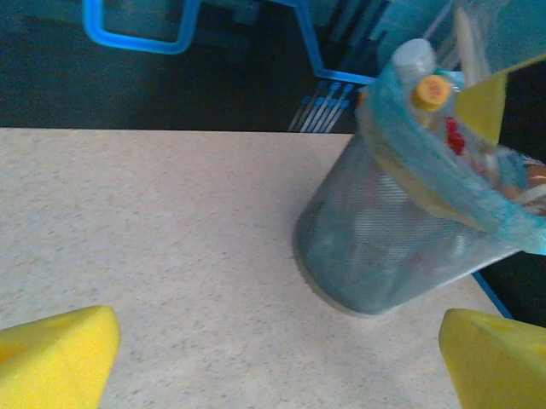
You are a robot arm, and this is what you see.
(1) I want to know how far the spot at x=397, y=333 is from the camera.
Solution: around 20.0 inches
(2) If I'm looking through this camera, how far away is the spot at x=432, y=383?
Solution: around 18.9 inches
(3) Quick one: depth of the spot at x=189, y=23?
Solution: around 17.7 inches
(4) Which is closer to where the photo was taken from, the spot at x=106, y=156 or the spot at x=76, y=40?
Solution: the spot at x=76, y=40
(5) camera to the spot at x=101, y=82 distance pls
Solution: around 18.3 inches
